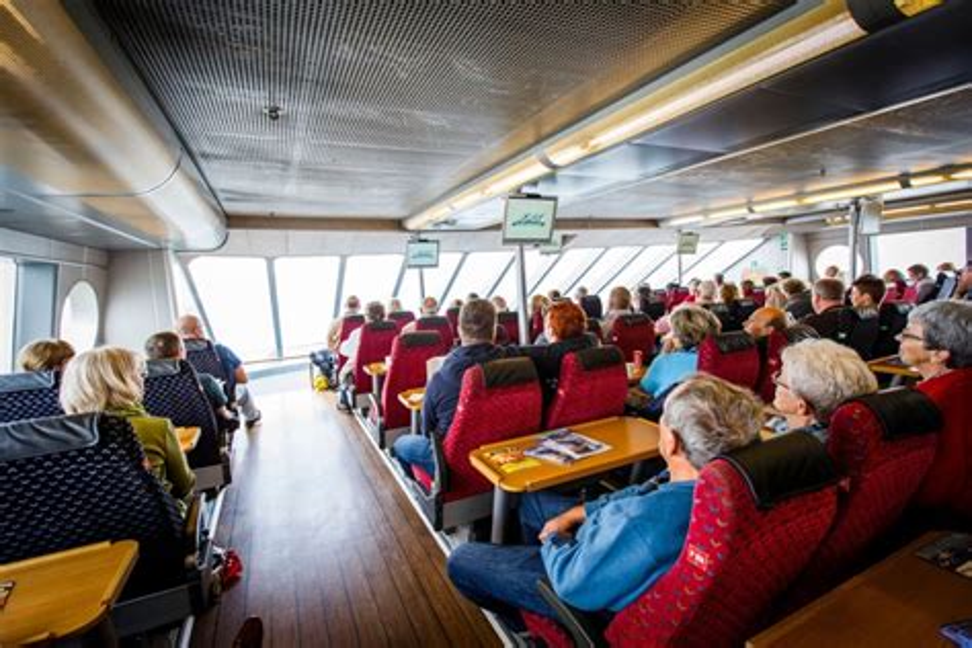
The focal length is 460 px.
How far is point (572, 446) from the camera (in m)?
2.09
